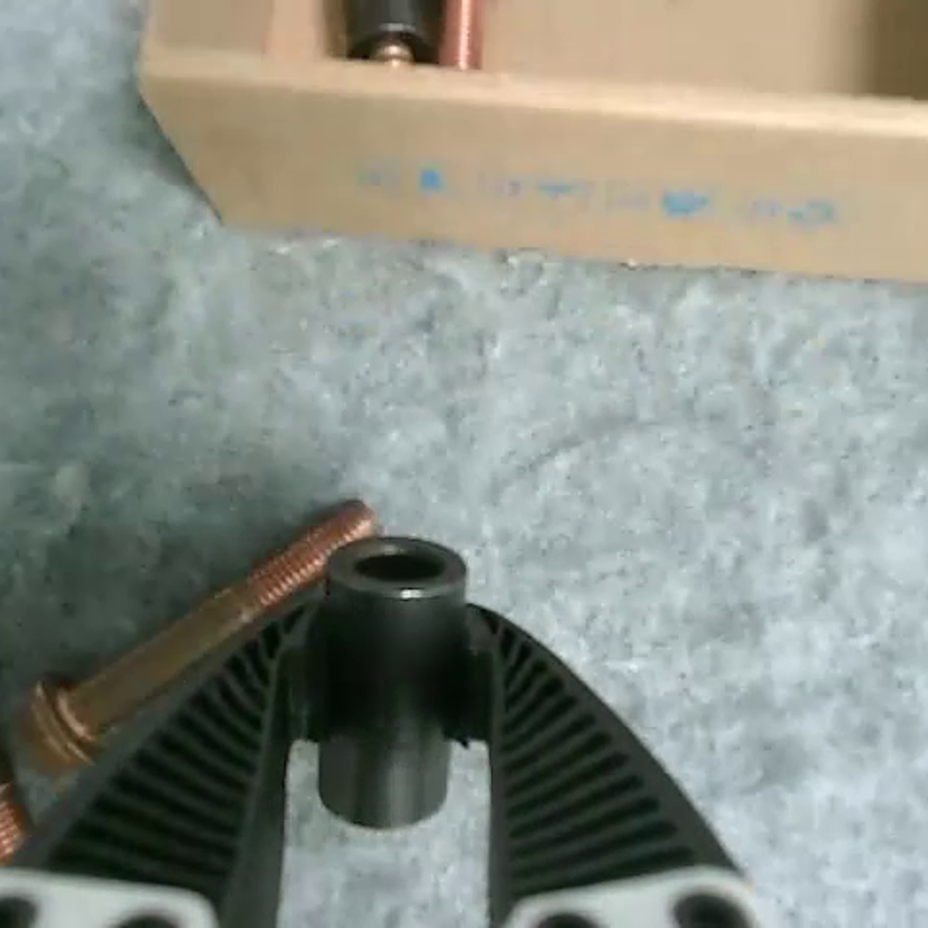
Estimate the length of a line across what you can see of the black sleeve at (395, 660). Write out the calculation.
True span ≈ 4.0 cm
Endpoints: (395, 536), (395, 826)
Apparent span = 826 - 536 = 290 px
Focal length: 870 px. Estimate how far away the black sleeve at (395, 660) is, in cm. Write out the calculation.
Distance from the camera = focal length × true span / apparent span = 870 × 4.0 / 290 = 12.0 cm
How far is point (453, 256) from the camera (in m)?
0.18
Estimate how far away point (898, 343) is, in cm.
17.1
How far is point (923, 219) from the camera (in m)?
0.15
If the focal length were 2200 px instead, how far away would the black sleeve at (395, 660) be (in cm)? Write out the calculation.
Distance from the camera = focal length × true span / apparent span = 2200 × 4.0 / 290 = 30.3 cm
